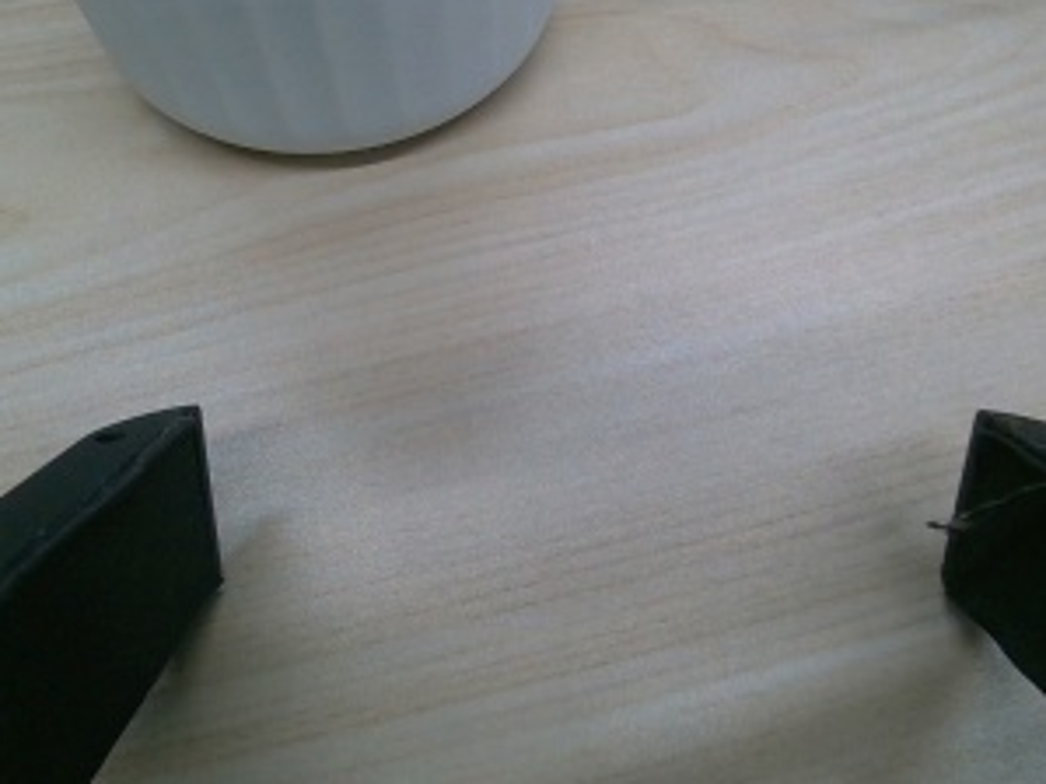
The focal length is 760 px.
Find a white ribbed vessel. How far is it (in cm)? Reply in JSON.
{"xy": [309, 61], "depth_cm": 10.6}
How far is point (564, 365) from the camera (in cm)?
11.0
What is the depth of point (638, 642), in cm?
9.4
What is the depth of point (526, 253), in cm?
11.8
